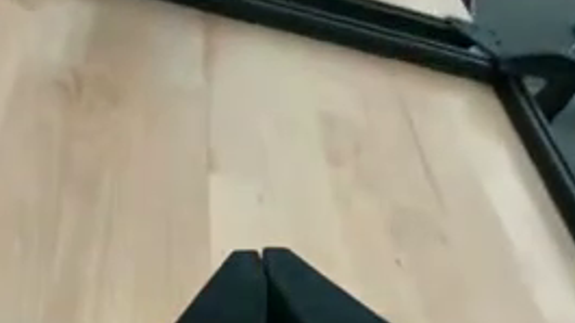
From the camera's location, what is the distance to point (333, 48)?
648 mm

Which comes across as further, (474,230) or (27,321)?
(474,230)

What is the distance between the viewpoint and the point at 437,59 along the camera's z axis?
684 mm

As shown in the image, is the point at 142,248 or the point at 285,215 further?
the point at 285,215

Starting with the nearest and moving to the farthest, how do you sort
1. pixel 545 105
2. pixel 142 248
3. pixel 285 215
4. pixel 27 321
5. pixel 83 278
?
pixel 27 321 → pixel 83 278 → pixel 142 248 → pixel 285 215 → pixel 545 105

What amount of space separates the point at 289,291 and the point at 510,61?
65.1 centimetres

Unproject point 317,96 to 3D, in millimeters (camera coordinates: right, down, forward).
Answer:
(23, -53, 582)

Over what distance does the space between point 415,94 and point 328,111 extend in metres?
0.107

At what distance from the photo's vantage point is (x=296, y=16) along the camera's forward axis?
63.3cm

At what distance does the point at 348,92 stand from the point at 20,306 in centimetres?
34.8

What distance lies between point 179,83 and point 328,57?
163 millimetres

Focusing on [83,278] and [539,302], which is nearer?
[83,278]

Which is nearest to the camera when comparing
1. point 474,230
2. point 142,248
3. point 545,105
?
point 142,248

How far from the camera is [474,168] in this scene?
59.2 cm

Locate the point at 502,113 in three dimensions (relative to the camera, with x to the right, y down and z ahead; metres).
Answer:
(0.192, -0.044, 0.672)

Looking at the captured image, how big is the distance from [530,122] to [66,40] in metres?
0.411

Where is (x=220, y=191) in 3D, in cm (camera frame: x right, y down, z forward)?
(-4.5, 2.0, 45.9)

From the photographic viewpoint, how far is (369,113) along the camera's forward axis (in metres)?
0.592

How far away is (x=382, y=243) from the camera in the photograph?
483 mm

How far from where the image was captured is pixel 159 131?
478 millimetres

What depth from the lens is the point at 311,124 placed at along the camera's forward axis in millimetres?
552

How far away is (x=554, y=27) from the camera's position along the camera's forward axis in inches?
116.62

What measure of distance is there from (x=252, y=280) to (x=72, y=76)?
16.76 inches
